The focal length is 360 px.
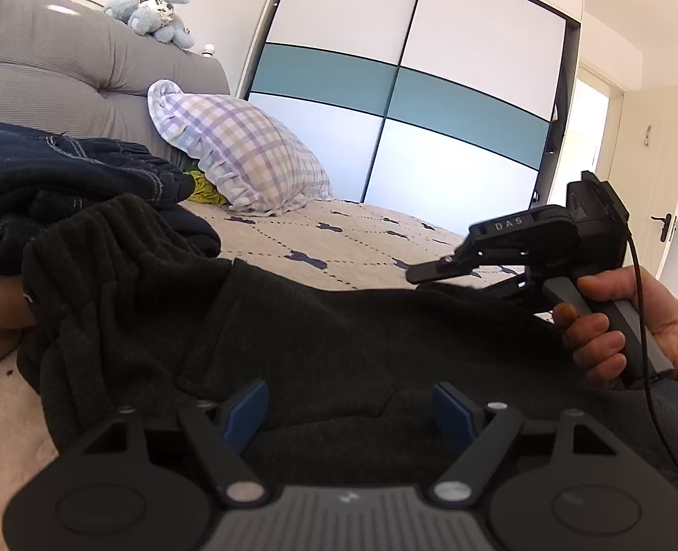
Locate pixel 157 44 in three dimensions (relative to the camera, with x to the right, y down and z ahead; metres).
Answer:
(-0.427, -0.554, 0.628)

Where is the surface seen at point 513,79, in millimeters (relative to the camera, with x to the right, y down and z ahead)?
(887, -1044, 1484)

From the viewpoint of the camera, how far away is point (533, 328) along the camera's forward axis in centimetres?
24.4

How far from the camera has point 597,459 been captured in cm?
5.6

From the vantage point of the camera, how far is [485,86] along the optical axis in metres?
1.52

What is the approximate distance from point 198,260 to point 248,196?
1.745 ft

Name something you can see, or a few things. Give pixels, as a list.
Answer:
- dark knit garment (353, 340)

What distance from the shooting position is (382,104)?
1.60m

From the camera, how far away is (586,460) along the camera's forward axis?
2.23 inches

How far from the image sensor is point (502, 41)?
1.43 meters

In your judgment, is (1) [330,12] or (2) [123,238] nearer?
(2) [123,238]

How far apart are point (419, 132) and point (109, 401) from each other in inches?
69.29

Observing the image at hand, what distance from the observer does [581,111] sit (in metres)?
2.11

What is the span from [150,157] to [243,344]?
24.1cm

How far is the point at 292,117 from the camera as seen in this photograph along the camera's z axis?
166.4 cm

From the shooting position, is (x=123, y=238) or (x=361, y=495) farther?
(x=123, y=238)

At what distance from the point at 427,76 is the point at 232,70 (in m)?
0.95
